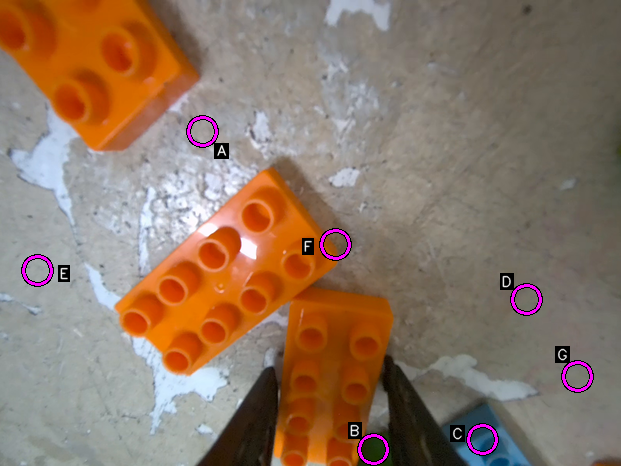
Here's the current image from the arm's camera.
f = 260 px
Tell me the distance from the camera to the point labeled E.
9.5 cm.
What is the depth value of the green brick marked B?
10.1 cm.
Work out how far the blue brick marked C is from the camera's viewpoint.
9.0 cm.
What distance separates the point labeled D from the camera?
8.2 cm.
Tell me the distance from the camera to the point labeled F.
8.3 cm.
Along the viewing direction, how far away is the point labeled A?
7.6 cm.
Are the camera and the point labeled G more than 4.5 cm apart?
Yes.
